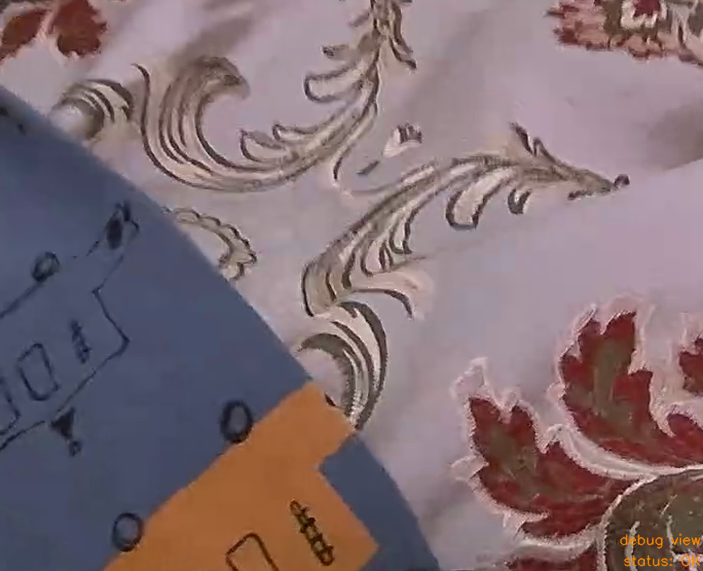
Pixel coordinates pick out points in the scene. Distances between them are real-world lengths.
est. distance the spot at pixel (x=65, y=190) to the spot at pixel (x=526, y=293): 0.139 meters
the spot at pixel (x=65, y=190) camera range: 0.223 meters
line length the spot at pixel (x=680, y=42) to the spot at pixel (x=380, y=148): 0.125 meters
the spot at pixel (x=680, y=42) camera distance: 0.270 meters
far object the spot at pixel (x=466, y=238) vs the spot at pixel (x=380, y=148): The spot at pixel (x=380, y=148)
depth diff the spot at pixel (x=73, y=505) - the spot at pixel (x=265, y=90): -0.098 meters
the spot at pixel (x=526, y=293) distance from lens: 0.195 meters
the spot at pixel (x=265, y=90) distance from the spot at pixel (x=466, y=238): 0.102 meters
